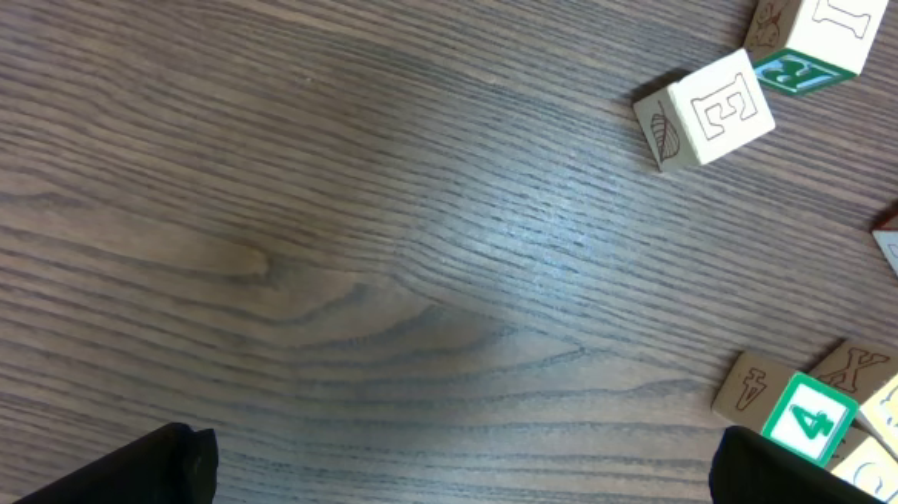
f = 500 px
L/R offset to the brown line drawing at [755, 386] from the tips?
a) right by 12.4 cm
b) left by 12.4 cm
a
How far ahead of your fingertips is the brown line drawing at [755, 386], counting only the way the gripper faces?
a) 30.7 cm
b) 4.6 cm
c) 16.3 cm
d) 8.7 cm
d
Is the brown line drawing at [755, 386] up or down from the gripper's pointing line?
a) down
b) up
a
